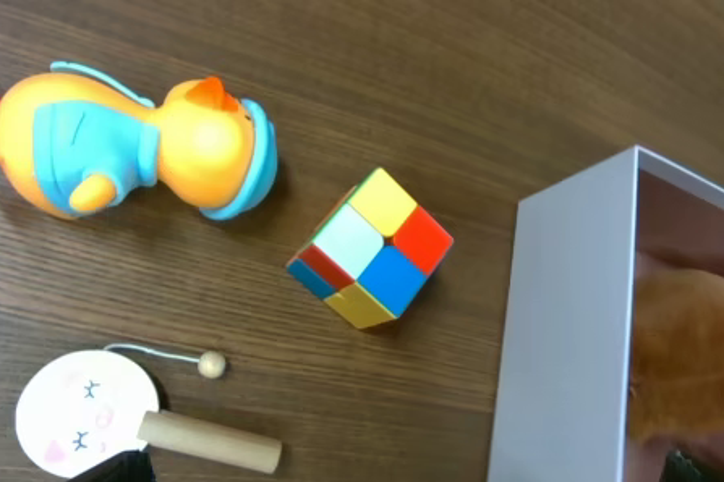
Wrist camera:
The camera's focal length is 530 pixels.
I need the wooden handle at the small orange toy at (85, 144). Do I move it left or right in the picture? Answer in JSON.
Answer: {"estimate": "left"}
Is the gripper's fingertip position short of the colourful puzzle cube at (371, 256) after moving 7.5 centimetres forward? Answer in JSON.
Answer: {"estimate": true}
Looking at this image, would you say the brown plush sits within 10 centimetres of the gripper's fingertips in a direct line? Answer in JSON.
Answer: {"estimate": false}
